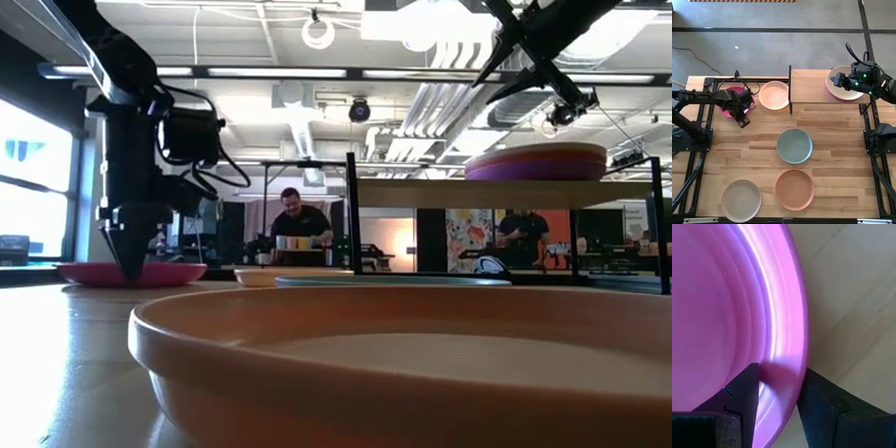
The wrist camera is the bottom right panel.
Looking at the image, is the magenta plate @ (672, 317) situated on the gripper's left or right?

left

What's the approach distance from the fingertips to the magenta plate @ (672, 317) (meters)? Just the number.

0.010

